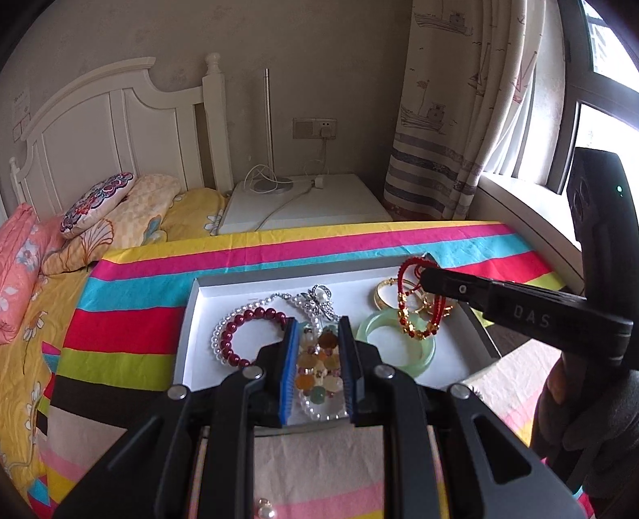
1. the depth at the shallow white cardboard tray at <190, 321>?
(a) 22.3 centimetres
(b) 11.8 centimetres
(a) 22.3 centimetres
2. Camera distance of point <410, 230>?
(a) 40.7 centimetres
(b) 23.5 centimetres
(a) 40.7 centimetres
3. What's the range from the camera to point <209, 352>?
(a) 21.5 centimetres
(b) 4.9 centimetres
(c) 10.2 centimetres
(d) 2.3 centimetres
(a) 21.5 centimetres
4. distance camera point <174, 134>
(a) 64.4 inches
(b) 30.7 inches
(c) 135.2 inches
(b) 30.7 inches
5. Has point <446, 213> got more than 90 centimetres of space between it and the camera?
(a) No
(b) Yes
(a) No
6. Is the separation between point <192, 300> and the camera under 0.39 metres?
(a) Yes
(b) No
(a) Yes
